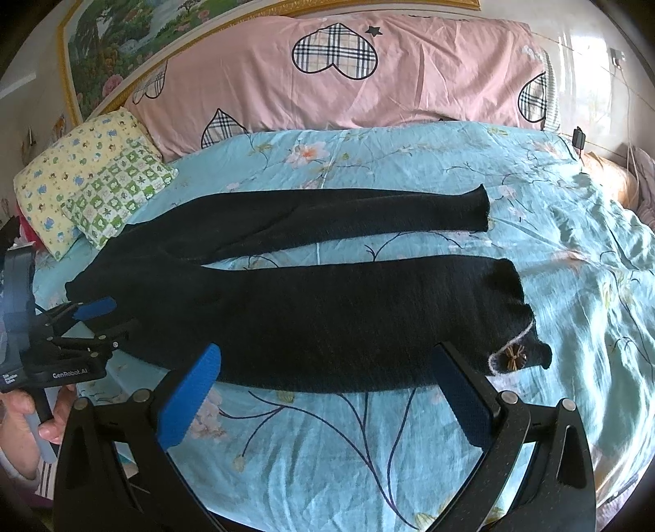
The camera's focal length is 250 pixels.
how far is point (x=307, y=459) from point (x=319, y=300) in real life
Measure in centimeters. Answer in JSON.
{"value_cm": 11.6}
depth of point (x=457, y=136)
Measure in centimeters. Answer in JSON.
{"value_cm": 43.5}
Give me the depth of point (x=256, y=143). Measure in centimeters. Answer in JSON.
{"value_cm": 58.8}
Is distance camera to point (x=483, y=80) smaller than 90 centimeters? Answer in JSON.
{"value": true}
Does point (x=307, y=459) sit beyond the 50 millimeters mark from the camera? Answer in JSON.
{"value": true}
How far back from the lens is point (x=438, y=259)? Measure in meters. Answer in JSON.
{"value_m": 0.188}
